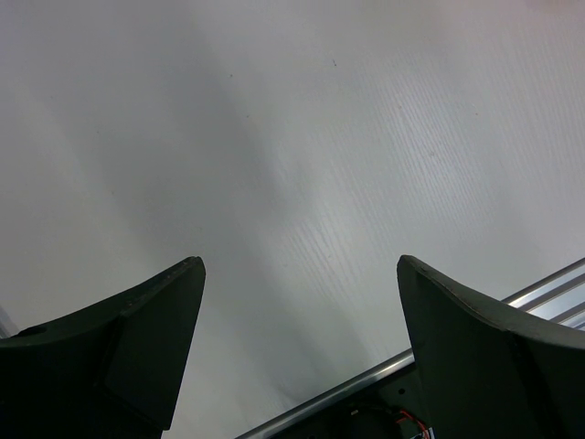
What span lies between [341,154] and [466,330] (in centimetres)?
23.7

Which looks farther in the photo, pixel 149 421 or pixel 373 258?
pixel 373 258

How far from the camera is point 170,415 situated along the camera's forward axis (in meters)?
0.11

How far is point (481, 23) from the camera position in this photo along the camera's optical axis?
0.30 m

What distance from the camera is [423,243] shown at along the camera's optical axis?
13.03 inches

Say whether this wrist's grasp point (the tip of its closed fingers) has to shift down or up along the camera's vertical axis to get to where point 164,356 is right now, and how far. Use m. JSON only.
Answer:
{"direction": "down", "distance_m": 0.022}

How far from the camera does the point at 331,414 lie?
0.35 metres

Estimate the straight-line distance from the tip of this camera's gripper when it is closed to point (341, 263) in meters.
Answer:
0.18

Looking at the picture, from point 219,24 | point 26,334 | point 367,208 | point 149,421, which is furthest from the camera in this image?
point 367,208

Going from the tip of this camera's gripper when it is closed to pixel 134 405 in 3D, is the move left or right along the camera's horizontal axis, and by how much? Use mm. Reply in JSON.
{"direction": "left", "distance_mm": 41}

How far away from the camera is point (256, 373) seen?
33.8cm

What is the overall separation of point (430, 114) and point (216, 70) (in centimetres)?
18.4

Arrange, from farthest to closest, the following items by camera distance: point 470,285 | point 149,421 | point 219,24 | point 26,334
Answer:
point 470,285 > point 219,24 > point 149,421 > point 26,334

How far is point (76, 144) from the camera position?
28.4cm

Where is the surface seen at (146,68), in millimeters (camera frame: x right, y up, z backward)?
(-118, 120, -279)

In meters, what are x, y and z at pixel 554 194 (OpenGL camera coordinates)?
(0.244, 0.024, -0.335)

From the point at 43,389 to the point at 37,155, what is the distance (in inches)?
11.40

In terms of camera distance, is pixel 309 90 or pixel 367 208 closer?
pixel 309 90

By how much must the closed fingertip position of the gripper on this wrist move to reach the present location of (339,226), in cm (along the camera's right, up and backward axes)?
(3.7, 1.4, -17.0)

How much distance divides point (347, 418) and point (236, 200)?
23.5 centimetres

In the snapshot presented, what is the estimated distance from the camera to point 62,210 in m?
0.29

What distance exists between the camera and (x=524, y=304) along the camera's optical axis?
1.163ft

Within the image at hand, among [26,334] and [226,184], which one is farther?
[226,184]

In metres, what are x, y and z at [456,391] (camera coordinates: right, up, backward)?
(0.041, -0.045, -0.092)

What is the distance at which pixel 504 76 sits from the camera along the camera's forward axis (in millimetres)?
309

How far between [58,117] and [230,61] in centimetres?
14.3

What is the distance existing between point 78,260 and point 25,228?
0.158ft
